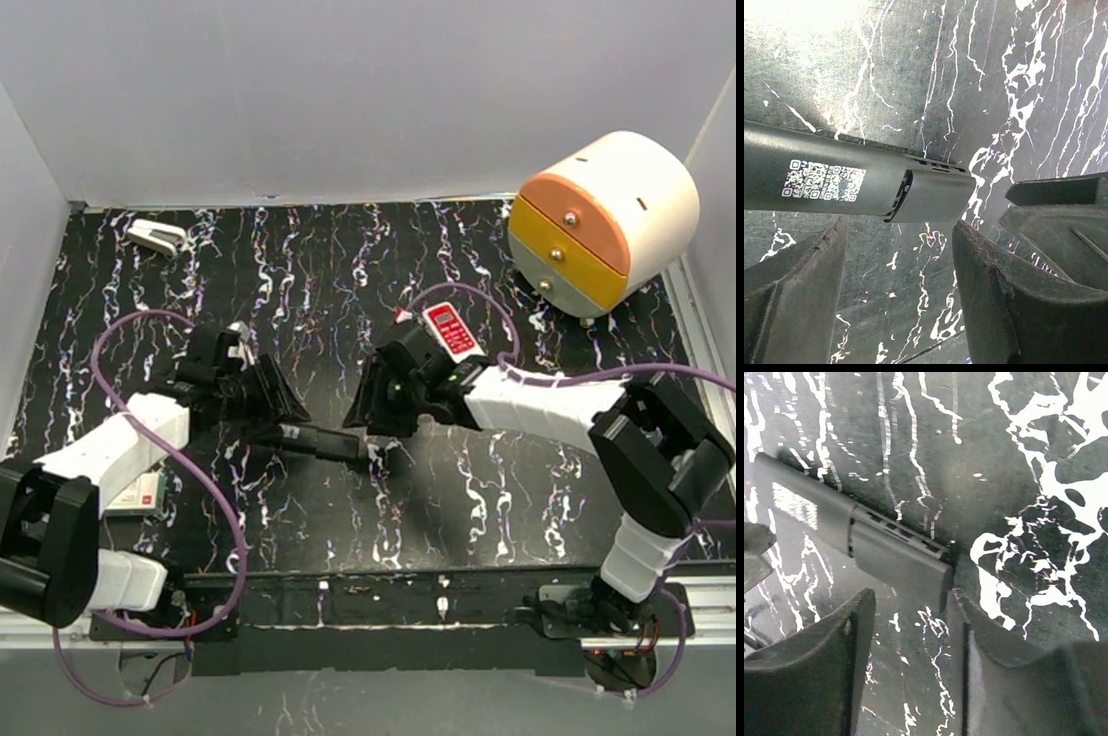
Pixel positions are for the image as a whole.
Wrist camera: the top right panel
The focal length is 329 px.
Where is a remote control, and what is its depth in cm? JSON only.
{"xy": [846, 182], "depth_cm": 16.5}
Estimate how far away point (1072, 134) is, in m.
0.31
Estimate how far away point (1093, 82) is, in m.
0.29
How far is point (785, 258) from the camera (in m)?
0.10
